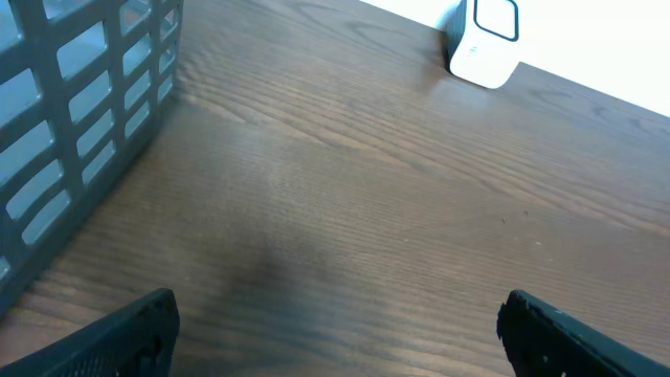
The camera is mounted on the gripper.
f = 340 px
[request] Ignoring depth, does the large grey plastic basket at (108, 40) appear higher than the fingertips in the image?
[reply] Yep.
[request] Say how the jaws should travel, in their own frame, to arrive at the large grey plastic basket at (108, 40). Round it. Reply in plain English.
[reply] Measured from the fingertips in the gripper frame, the large grey plastic basket at (108, 40) lies 9 centimetres left, 7 centimetres up and 8 centimetres forward.
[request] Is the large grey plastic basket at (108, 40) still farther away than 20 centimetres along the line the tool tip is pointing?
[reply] nope
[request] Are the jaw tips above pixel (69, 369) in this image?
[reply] Yep.
